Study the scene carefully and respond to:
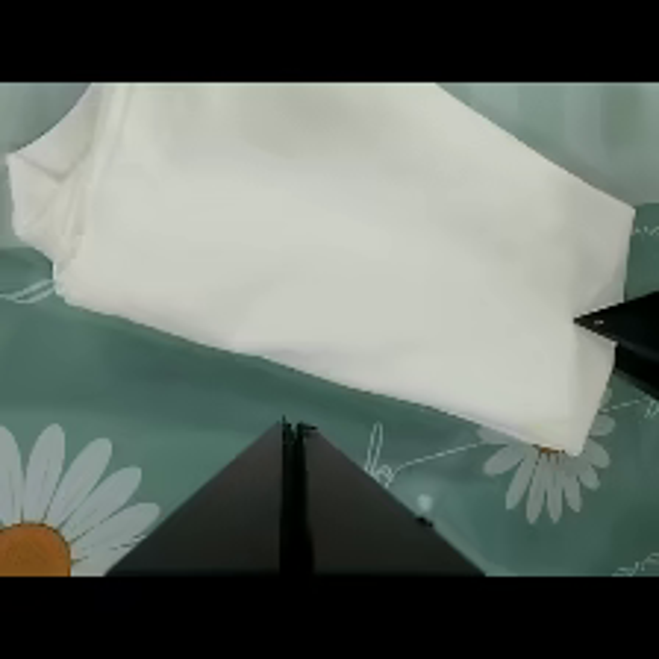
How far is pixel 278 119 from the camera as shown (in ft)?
1.145

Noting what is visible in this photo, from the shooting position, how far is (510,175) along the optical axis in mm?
415

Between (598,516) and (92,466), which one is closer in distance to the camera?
(92,466)

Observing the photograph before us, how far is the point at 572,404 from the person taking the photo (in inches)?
16.45

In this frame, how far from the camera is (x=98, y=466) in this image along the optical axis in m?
0.308

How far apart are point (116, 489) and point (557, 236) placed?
29.0 cm

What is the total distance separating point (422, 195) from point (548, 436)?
160 mm

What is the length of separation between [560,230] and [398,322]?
12.7 centimetres

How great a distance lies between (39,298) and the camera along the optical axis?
296 mm

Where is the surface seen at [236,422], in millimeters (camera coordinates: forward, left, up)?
(340, 34, -39)

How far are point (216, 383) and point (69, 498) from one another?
0.269 feet

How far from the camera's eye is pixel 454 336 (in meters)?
0.394

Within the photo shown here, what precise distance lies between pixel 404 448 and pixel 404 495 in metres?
0.026

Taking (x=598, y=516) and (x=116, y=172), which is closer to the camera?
(x=116, y=172)

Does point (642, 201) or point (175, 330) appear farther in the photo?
point (642, 201)

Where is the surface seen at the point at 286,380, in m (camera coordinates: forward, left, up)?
(0.352, 0.010, -0.020)

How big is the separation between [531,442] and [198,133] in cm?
26.1

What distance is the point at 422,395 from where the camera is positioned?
0.387m

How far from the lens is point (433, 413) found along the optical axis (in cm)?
39.5

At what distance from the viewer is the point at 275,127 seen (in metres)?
0.348

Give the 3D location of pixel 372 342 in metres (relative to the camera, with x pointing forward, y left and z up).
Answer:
(0.371, -0.034, -0.001)
